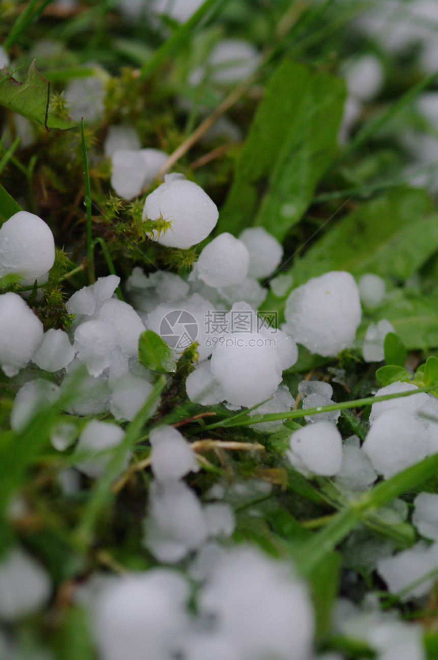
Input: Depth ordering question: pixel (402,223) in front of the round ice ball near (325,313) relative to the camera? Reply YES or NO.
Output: NO
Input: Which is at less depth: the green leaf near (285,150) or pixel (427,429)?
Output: pixel (427,429)
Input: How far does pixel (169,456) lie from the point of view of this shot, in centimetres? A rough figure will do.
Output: 7 cm
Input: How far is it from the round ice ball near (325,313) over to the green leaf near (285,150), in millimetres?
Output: 33 mm
